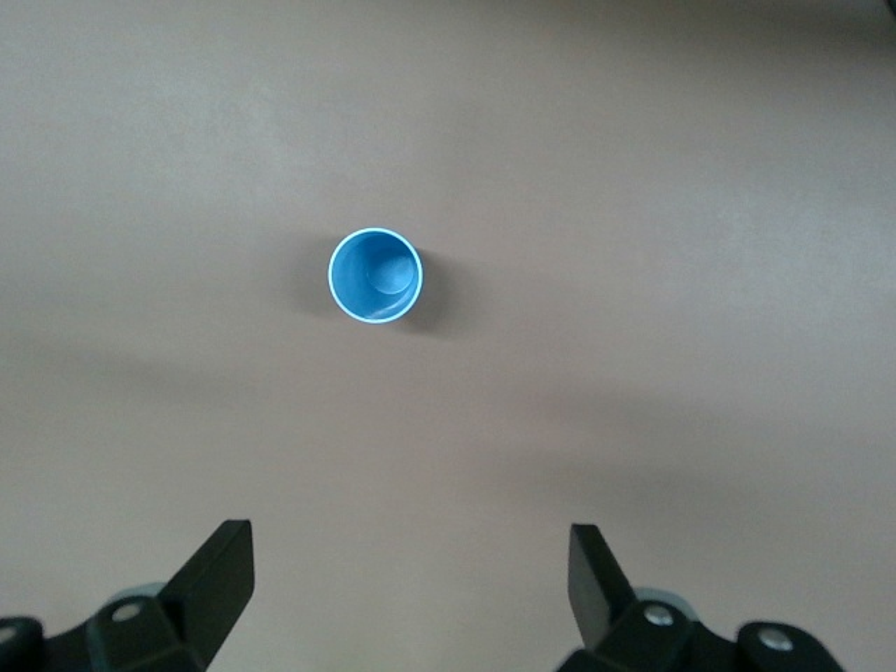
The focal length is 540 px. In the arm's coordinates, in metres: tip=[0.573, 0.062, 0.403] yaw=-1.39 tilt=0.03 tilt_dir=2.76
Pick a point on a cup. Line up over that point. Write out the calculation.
Cup: at (374, 273)
Spot straight below the gripper: (443, 340)
Gap right in the picture ≈ -0.071 m
Gap up in the picture ≈ 0.070 m
Picture right, in the arm's axes = (cos(yaw), sin(yaw)) = (cos(-1.39), sin(-1.39)) = (0.180, -0.984)
Picture up, in the arm's axes = (-sin(yaw), cos(yaw)) = (0.984, 0.180)
Move = gap right × picture right + gap up × picture up = -0.071 × (0.180, -0.984) + 0.070 × (0.984, 0.180) = (0.056, 0.082) m
New position = tip + move = (0.573, 0.062) + (0.056, 0.082) = (0.629, 0.144) m
Length of the move = √(0.056² + 0.082²) = 0.099 m
Lined up already (within 0.02 m)? 0.099 ≥ 0.02, so no
